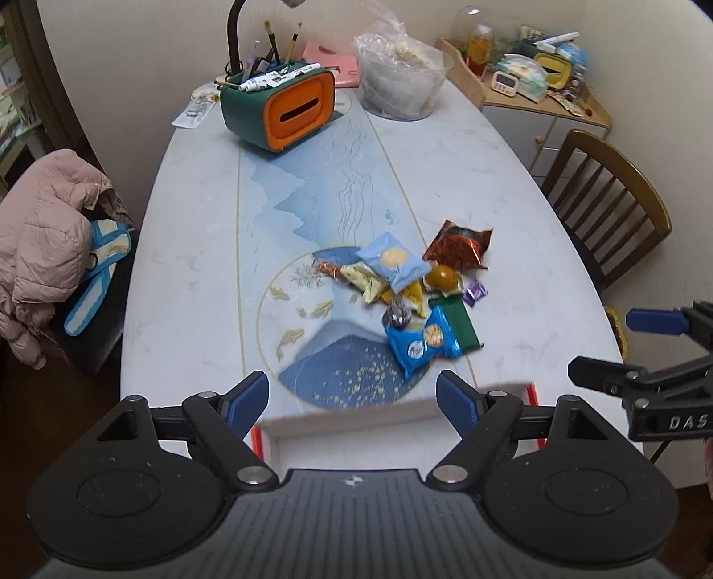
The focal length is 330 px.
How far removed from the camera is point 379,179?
0.588 metres

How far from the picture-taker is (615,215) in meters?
0.833

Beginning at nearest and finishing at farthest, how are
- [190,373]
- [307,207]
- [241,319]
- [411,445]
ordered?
[411,445] < [190,373] < [241,319] < [307,207]

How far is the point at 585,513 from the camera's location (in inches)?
1.56

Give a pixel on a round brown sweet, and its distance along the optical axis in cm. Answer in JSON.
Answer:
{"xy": [441, 278], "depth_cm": 45.9}

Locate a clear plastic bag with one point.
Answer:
(400, 75)

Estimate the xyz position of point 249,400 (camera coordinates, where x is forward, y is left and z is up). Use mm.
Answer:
(120, 40, -40)

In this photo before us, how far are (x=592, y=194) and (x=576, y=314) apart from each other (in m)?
0.707

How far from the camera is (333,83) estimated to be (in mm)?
570

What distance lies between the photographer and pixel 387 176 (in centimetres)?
59.2

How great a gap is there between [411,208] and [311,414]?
0.400 meters

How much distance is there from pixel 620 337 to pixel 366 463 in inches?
45.75

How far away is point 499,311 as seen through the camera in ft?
1.534

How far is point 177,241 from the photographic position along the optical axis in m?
0.499

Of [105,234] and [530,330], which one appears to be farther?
[105,234]

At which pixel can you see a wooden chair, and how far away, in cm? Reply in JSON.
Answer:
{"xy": [610, 200], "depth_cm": 82.6}

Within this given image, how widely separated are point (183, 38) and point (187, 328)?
35.03 inches

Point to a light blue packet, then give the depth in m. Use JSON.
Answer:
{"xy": [392, 262], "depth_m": 0.419}

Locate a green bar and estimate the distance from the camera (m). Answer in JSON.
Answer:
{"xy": [459, 325], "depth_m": 0.442}

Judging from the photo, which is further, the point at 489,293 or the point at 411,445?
the point at 489,293

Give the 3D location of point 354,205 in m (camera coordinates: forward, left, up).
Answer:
(0.551, -0.002, 0.154)

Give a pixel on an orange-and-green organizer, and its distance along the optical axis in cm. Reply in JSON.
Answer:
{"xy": [285, 107], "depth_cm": 53.0}

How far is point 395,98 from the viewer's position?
0.646m
